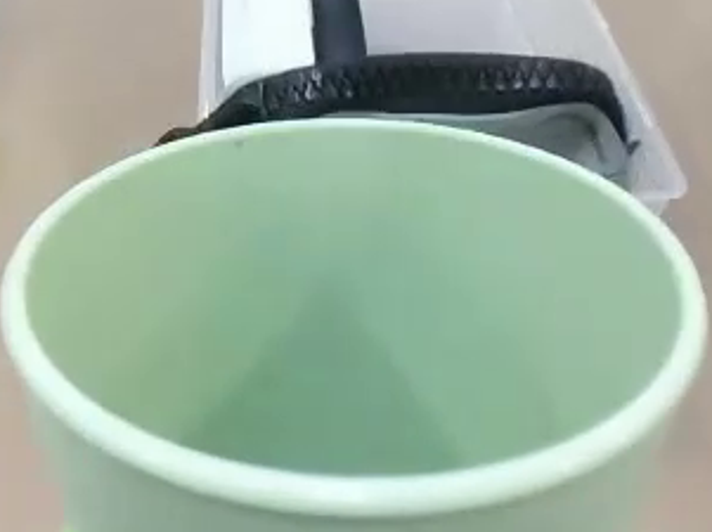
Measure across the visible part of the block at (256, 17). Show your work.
Real size ≈ 4.9 cm
Opposite edges: (221, 17), (311, 17)
Size in pixels = 311 - 221 = 90 px
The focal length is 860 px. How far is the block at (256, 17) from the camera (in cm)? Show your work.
Distance from the camera = focal length × real size / size in pixels = 860 × 4.9 / 90 = 46.8 cm
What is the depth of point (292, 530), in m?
0.063
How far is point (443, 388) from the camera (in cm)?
13.5
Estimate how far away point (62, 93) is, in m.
0.536
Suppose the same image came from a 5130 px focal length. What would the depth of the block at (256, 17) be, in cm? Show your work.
Distance from the camera = focal length × real size / size in pixels = 5130 × 4.9 / 90 = 279.3 cm
